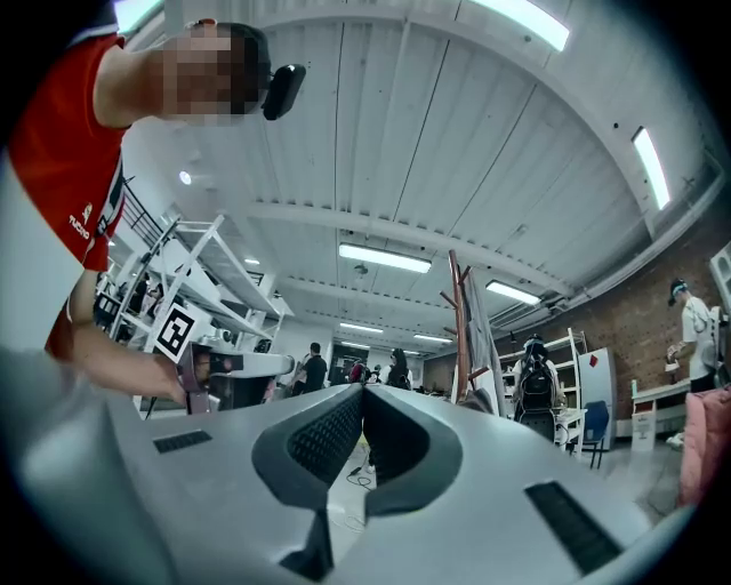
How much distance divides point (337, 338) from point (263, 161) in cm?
412.0

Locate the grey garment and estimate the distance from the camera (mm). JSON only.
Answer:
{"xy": [483, 350], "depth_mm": 533}

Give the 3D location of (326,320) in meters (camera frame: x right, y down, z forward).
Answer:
(-1.031, 0.692, 4.349)

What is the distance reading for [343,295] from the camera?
3535 mm

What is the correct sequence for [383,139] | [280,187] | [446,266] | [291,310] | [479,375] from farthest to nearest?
[291,310] → [446,266] → [280,187] → [383,139] → [479,375]

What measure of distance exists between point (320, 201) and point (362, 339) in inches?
141.75

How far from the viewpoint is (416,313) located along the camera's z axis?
383.6cm

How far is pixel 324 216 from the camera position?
1860 millimetres

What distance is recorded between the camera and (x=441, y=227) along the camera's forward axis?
1901mm

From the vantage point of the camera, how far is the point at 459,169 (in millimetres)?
1262

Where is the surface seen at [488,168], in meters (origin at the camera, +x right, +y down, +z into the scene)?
(1.114, -1.143, 1.169)

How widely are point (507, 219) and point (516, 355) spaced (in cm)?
302.6

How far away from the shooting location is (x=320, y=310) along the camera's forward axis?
4.478m

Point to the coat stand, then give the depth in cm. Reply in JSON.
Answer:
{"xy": [459, 335], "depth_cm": 56.3}

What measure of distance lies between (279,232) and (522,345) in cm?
519.7

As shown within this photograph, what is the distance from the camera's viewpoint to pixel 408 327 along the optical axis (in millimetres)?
4379

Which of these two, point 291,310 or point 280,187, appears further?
point 291,310

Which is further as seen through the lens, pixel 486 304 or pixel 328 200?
pixel 486 304

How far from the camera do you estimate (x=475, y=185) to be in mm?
1348
